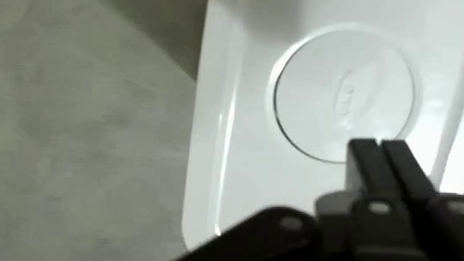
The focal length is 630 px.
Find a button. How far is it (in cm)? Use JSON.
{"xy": [316, 95], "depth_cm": 22.1}
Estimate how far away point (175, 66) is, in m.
0.387
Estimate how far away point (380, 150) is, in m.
0.160
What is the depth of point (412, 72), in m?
0.220
